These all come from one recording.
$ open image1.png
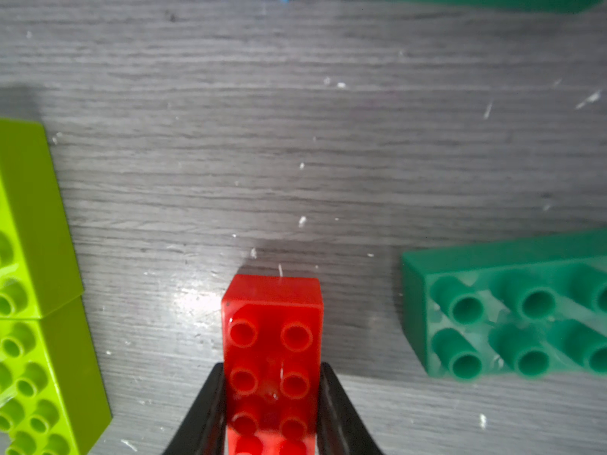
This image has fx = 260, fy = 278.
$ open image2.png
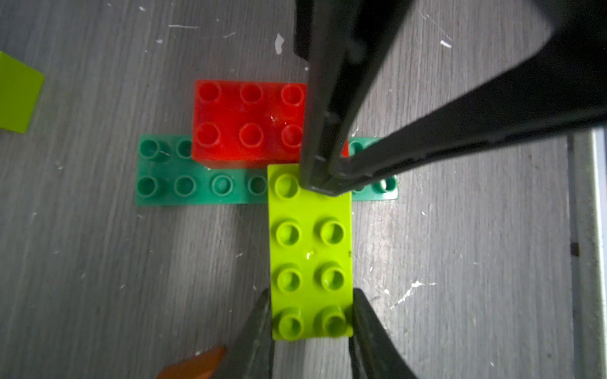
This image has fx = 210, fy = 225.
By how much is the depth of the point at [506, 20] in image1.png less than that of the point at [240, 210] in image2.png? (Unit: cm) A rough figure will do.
4 centimeters
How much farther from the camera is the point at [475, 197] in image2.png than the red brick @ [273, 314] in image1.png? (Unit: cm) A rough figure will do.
6 centimeters
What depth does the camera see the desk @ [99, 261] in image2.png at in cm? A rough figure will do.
approx. 11 centimeters
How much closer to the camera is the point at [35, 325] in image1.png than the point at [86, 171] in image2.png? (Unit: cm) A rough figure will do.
3 centimeters
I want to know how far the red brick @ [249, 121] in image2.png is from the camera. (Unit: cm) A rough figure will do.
approx. 9 centimeters
